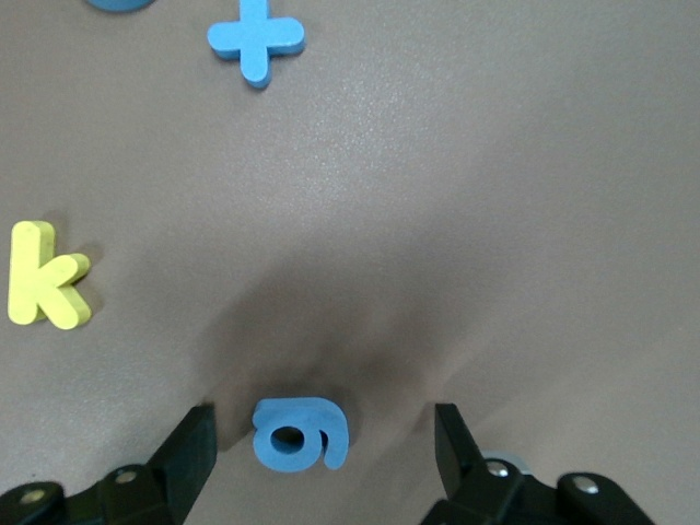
(1) Depth reading at the spot at (x=144, y=225)? Answer in a sentence.
Solution: The camera is 5.6 inches from the spot at (x=144, y=225).
(2) I'd like to know the distance between the blue letter @ (x=301, y=434) and the spot at (x=66, y=301). Tell me briefly.
Solution: Close to 3.6 inches.
(3) How far does the camera sit from the blue letter @ (x=301, y=434)? Tell me briefly.
Solution: Roughly 5.9 inches from the viewpoint.
(4) Along the viewing direction, how far away is the spot at (x=66, y=301)? Tell me briefly.
Solution: Around 5.3 inches.
